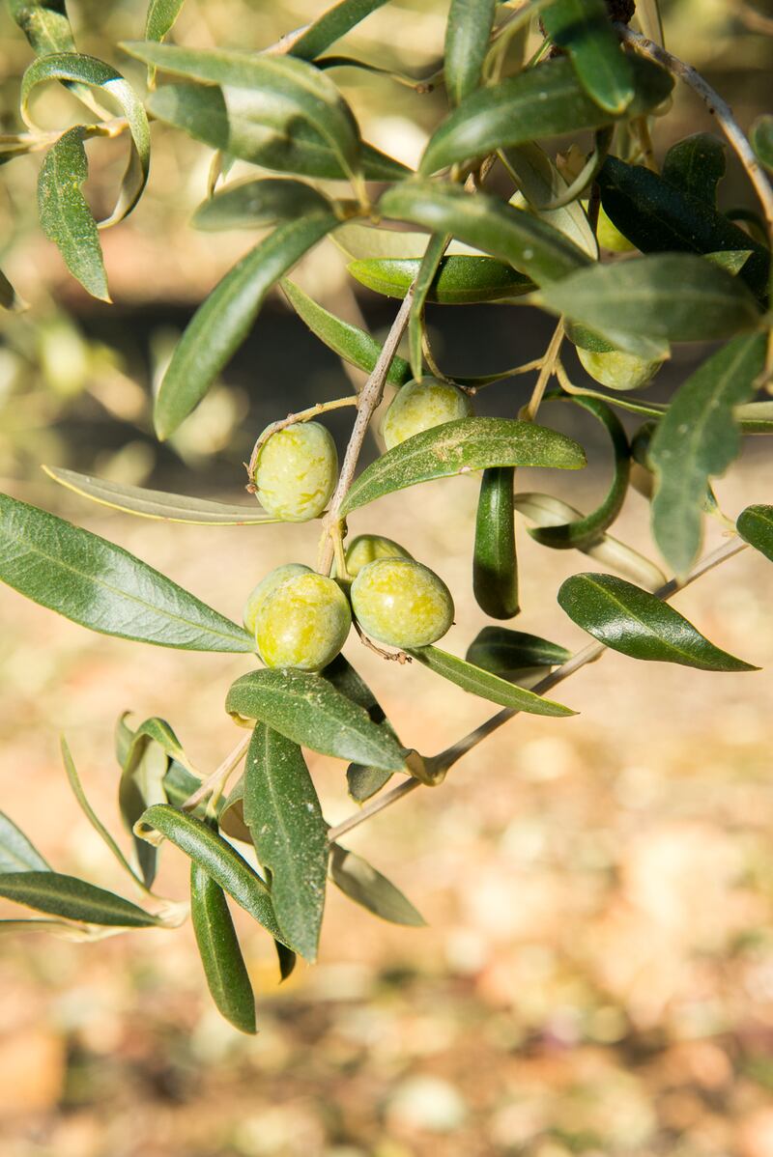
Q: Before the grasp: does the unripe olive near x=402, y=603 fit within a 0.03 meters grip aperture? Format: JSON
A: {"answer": true}
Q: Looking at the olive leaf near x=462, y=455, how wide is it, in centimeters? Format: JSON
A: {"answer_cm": 1.0}
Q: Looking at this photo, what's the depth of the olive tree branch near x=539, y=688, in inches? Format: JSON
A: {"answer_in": 14.4}
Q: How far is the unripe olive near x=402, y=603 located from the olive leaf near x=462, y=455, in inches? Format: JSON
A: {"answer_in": 1.3}
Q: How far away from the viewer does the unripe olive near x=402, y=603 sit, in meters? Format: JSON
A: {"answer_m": 0.321}
